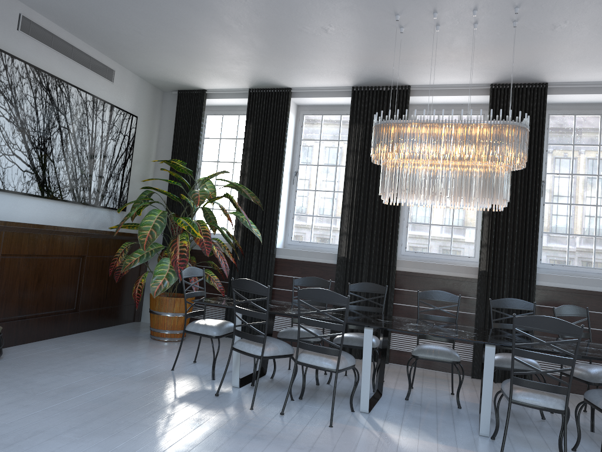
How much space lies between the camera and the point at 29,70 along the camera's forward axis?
5.09m

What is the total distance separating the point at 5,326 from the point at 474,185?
456 cm

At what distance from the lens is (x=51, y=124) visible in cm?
543

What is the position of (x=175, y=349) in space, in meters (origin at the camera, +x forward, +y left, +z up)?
(5.70, 1.37, -1.58)

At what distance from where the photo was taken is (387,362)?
19.8 ft

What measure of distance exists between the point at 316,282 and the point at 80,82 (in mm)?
3468

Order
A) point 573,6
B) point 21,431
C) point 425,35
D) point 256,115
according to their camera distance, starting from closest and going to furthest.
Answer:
point 21,431 → point 573,6 → point 425,35 → point 256,115

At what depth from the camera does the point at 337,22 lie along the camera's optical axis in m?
4.75

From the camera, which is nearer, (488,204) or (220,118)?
(488,204)

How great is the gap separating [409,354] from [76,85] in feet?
15.9

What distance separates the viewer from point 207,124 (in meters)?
7.73

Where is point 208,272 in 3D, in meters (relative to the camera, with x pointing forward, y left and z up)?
(6.31, 1.12, -0.82)

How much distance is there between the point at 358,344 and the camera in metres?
4.80

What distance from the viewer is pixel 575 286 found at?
5.53 meters

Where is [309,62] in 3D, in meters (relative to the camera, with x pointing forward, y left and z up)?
(5.85, -0.10, 1.60)

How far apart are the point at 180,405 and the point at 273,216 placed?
10.6 ft

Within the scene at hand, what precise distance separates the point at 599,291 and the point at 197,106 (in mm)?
5446

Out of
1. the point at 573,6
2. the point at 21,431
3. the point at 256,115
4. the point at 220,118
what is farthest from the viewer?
the point at 220,118

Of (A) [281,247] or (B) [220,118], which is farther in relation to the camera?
(B) [220,118]

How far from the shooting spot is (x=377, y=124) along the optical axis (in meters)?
4.45

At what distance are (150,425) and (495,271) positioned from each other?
398 cm

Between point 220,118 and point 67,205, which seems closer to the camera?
point 67,205

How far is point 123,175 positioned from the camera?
22.1 feet
